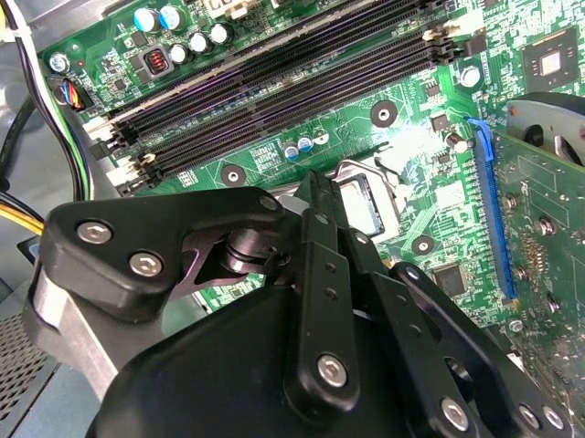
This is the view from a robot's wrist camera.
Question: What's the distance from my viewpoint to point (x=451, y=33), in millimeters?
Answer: about 133 millimeters

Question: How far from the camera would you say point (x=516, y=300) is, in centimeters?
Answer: about 19.7 centimeters

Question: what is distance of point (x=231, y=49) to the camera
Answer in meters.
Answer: about 0.148 meters

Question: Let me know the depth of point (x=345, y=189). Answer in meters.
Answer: about 0.173 meters

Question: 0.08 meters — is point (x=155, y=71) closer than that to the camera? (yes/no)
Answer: no

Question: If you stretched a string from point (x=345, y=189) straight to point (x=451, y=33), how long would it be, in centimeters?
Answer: about 7.6 centimeters

